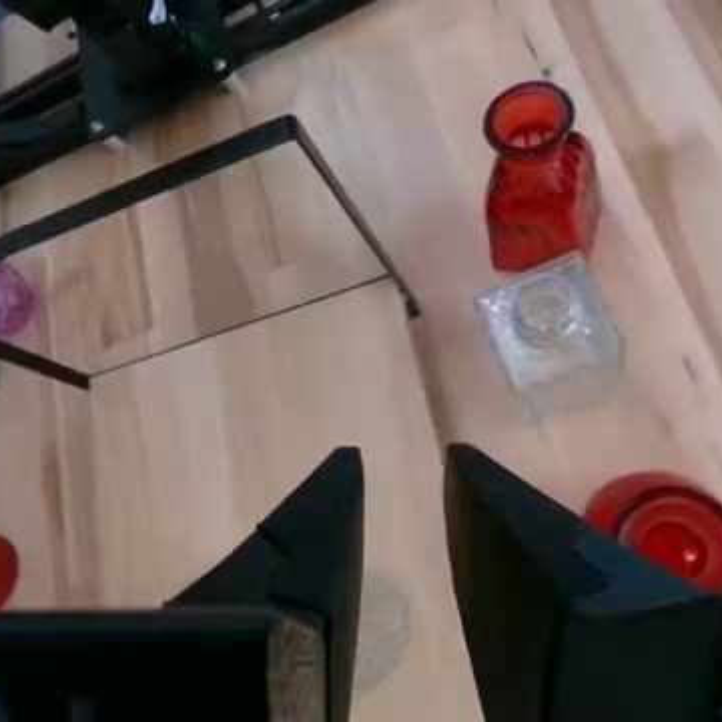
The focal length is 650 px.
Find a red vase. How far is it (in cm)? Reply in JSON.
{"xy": [544, 187], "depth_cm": 29.4}
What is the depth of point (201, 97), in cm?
49.1
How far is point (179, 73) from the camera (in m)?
0.474
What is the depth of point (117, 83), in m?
0.494
